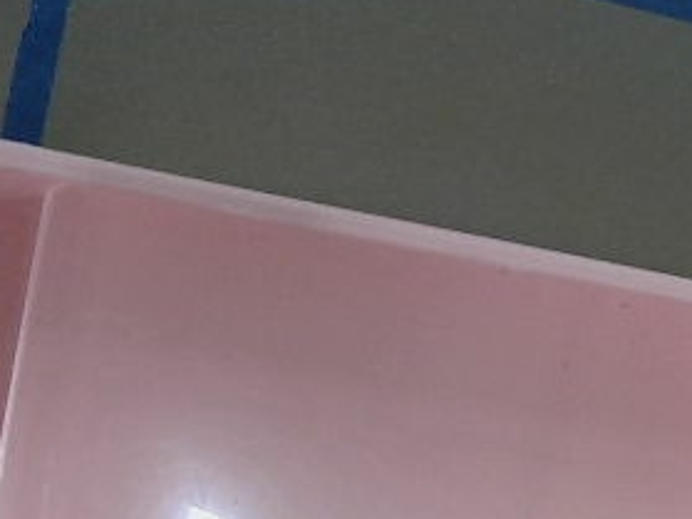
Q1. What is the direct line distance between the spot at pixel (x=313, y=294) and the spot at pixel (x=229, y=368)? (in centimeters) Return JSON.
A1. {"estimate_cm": 2.9}

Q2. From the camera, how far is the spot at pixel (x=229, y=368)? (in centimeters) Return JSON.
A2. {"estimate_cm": 29.9}

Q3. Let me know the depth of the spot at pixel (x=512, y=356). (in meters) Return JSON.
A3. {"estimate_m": 0.303}

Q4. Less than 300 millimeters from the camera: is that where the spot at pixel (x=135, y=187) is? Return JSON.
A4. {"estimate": true}

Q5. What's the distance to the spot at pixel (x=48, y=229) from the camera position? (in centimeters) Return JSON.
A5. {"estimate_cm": 29.3}

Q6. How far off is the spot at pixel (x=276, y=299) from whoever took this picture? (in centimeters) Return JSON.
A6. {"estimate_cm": 29.8}

